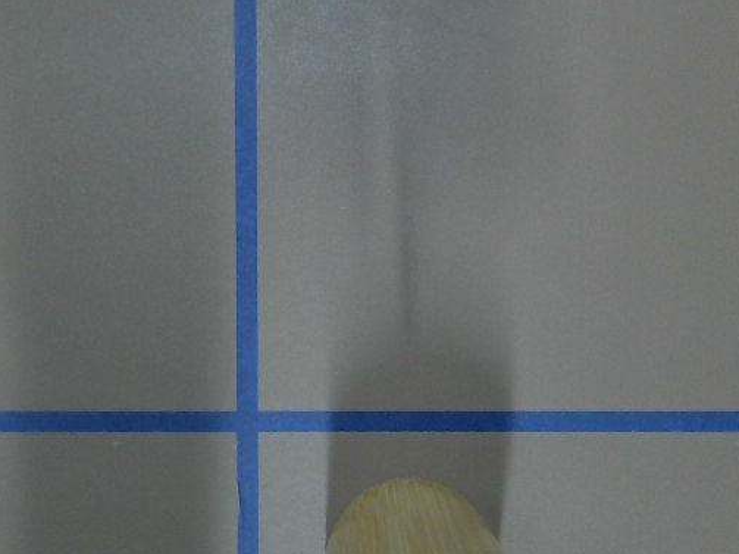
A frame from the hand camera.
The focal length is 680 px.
Question: Range to point <438, 175>?
Answer: 31.3 cm.

Question: What is the true 3D distance from point <137, 231> to point <435, 394>?
Answer: 15.8 cm.

Question: Taking 50 cm as the threshold, is point <137, 231> beyond it from the camera? True or false?
Answer: False.

Question: Give me the range from the camera to point <190, 254>.
Answer: 31.2 cm.

Question: So is point <435, 394> further from the camera than 70 cm, would you say? True or false?
Answer: False.

Question: how far away is point <60, 185> from the camera in this shot
Answer: 30.9 cm.

